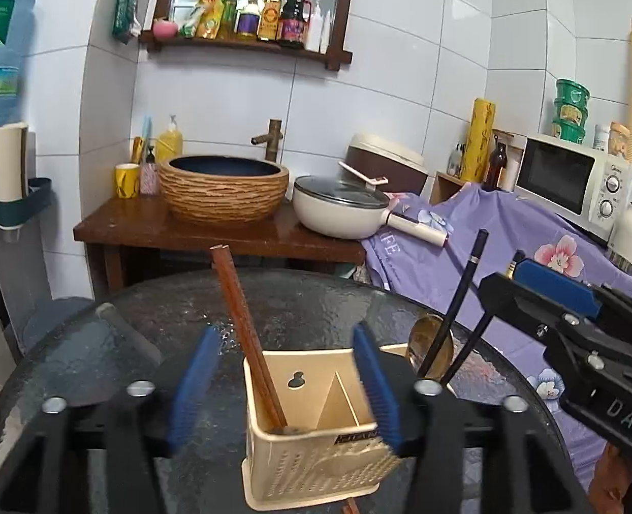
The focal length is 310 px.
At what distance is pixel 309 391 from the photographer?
9.18 inches

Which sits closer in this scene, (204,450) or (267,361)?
(267,361)

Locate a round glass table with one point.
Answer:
(93, 363)

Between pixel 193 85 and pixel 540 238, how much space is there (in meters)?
1.26

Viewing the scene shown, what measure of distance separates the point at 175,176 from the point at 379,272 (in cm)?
59.0

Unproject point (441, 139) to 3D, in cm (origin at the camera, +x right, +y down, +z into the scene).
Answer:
(56.9, -51.2, 124.0)

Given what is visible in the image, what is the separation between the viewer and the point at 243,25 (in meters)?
0.81

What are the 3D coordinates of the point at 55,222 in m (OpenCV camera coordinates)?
(-0.740, -0.094, 0.659)

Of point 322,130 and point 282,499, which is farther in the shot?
point 322,130

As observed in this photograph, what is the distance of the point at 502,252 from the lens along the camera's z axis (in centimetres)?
84.8

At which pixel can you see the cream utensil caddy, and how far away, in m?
[316,454], 0.168 m

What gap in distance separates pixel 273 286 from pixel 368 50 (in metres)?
1.00

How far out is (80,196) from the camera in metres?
0.66

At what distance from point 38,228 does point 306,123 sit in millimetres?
994

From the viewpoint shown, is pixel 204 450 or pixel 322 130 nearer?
pixel 204 450

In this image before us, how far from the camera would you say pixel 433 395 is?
7.3cm

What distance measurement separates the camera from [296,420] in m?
0.24

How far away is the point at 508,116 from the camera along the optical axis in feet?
3.45

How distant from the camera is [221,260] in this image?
0.18 m
